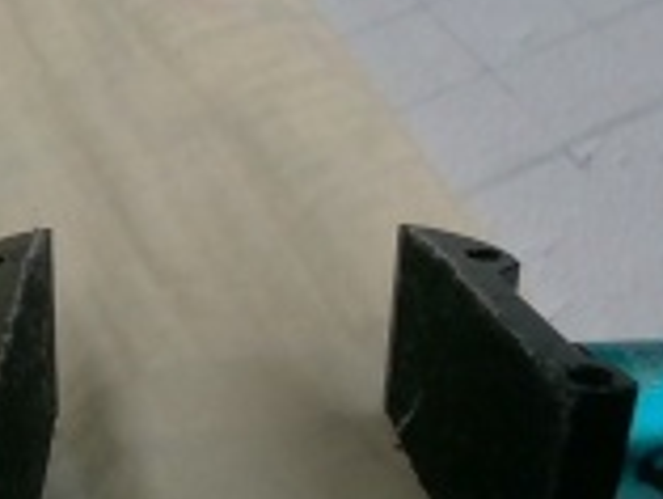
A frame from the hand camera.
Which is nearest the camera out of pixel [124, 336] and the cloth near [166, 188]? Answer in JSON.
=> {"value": "pixel [124, 336]"}
